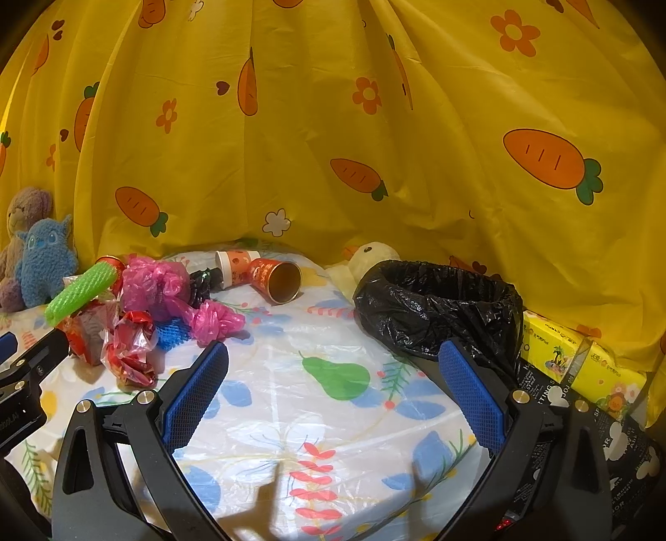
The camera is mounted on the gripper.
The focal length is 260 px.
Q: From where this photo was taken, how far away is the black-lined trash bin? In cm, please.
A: The camera is 26.6 cm from the black-lined trash bin.
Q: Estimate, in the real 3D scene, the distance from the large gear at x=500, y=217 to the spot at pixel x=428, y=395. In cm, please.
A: There isn't a large gear in this view.
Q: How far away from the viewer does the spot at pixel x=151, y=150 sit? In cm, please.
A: The spot at pixel x=151, y=150 sits about 44.3 cm away.
